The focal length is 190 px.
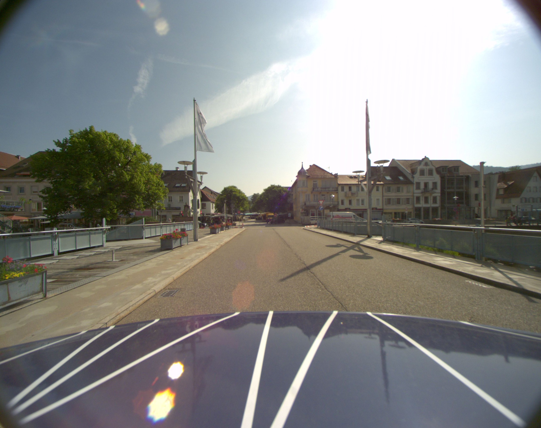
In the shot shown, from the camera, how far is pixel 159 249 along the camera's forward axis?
31.2 feet

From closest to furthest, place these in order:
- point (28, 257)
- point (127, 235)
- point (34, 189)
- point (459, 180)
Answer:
point (28, 257), point (127, 235), point (34, 189), point (459, 180)

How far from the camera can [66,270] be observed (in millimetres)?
5957

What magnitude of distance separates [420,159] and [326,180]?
30876 mm

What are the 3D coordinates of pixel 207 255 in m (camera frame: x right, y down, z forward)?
(-2.67, 1.65, 7.95)

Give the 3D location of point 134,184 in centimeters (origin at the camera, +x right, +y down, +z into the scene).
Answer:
(-1607, -374, 2227)

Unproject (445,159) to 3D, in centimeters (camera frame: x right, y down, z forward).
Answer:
(4834, -1565, 5293)

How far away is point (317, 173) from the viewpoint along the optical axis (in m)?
44.3

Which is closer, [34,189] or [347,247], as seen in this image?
[347,247]

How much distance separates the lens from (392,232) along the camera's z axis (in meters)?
9.71

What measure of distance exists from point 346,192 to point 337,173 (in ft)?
15.7

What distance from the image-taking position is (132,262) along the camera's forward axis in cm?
685

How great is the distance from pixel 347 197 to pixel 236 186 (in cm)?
2767

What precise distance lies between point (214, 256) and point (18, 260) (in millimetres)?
6301

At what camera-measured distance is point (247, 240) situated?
1324 cm

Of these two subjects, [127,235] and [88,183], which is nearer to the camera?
[127,235]

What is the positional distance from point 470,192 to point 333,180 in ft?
115

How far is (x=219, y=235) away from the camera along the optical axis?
1656cm

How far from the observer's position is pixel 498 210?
172ft

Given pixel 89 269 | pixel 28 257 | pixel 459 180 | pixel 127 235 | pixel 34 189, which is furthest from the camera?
pixel 459 180

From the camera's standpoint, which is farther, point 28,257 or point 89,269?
point 28,257

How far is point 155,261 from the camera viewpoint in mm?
6886

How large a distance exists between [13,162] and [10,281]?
7644 centimetres
